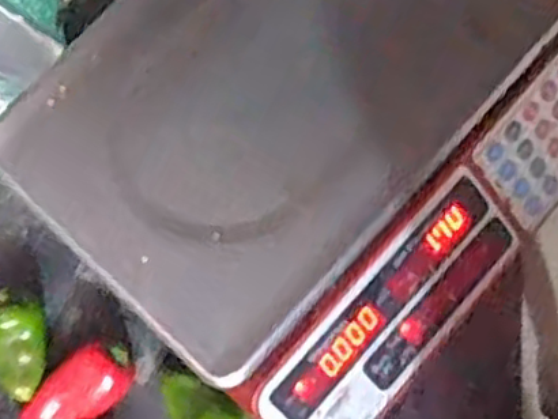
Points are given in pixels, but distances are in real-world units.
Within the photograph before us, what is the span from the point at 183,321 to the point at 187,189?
0.082 m

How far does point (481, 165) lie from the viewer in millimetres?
570

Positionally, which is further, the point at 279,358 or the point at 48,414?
the point at 48,414

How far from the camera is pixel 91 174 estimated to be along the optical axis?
21.18 inches

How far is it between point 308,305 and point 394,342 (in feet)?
0.242

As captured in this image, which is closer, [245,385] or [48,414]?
[245,385]

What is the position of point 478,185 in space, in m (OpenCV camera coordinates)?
(0.130, -0.016, 0.573)

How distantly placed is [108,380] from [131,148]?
0.166m

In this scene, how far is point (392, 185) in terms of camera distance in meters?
0.541

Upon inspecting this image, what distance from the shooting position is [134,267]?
531mm

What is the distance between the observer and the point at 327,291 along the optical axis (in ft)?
1.785

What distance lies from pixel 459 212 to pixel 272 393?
16.8cm

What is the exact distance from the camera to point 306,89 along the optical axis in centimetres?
53.2

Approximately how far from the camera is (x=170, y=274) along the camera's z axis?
0.531m

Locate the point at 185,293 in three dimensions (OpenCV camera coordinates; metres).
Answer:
(-0.057, 0.051, 0.529)

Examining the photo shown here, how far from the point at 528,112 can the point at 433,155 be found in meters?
0.084

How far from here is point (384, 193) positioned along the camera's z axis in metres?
0.539

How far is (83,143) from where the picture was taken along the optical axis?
538 mm

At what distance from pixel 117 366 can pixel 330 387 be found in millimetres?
148

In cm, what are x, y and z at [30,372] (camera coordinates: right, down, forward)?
(-17.2, 11.2, 59.4)
